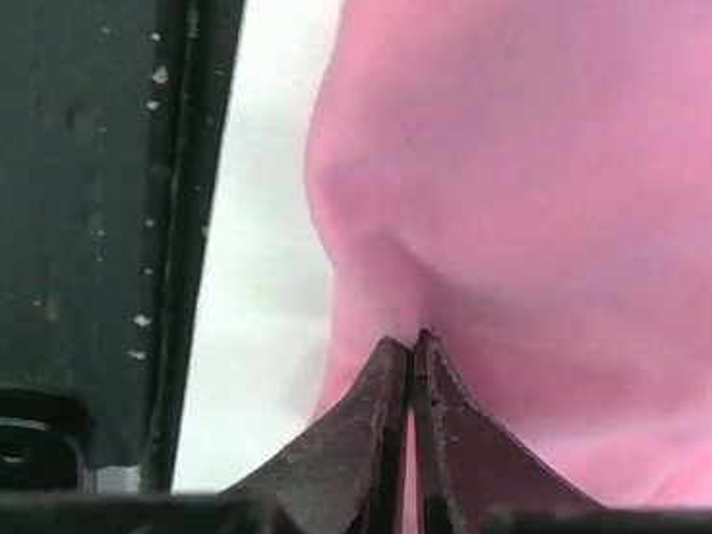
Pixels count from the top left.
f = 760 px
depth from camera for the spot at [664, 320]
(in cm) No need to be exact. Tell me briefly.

I'd estimate 15 cm.

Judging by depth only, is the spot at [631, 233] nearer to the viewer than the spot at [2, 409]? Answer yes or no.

Yes

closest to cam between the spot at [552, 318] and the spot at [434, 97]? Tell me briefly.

The spot at [434, 97], it seems.

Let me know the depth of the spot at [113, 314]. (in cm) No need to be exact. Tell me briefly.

About 16 cm.

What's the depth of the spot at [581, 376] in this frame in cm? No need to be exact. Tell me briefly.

The depth is 16 cm.

